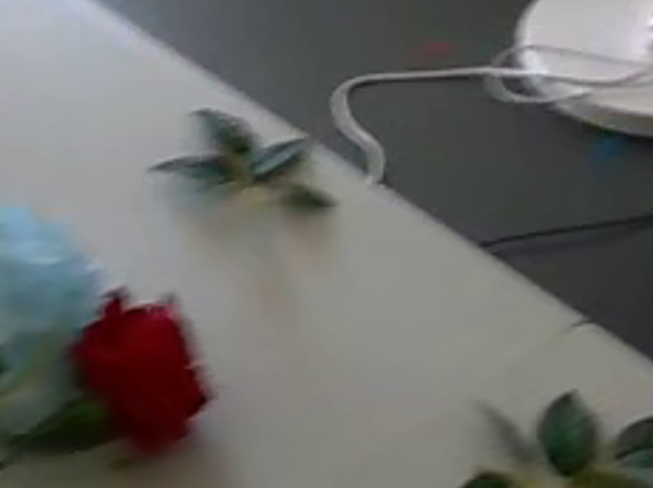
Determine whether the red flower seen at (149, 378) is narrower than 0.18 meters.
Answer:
Yes
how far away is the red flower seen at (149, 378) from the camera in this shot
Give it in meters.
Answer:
0.573
